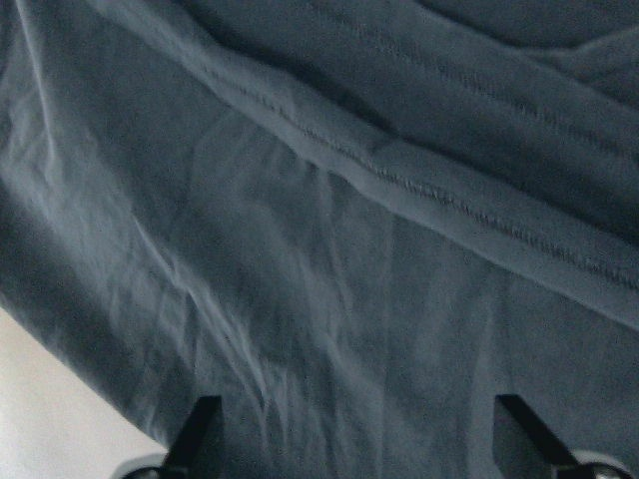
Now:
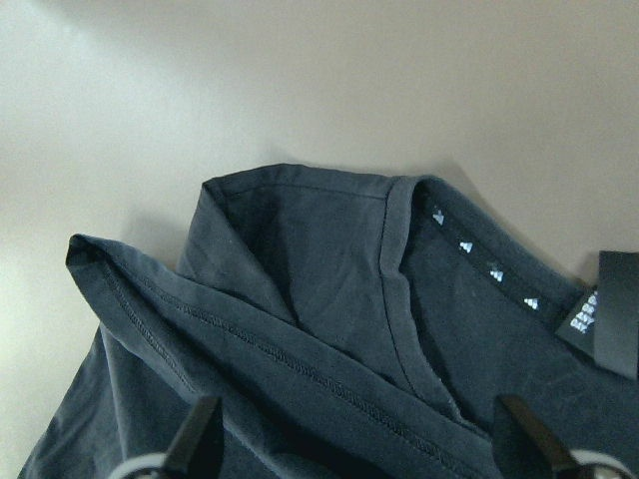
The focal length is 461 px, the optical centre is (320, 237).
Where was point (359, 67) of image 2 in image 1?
out of view
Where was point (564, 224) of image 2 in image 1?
out of view
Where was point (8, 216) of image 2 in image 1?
out of view
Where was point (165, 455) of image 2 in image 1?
on the gripper
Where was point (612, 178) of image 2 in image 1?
out of view
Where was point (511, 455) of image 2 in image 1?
on the gripper
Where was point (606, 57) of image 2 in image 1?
out of view
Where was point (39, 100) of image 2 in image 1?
out of view
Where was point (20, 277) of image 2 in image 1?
out of view
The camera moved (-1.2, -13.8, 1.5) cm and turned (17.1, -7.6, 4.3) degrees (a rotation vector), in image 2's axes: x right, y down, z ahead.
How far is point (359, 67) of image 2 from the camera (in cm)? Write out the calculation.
Match in image 1: out of view, so can't triangulate
Depth: about 28.8 cm
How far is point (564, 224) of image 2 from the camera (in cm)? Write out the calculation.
Match in image 1: out of view, so can't triangulate
Depth: about 22.1 cm
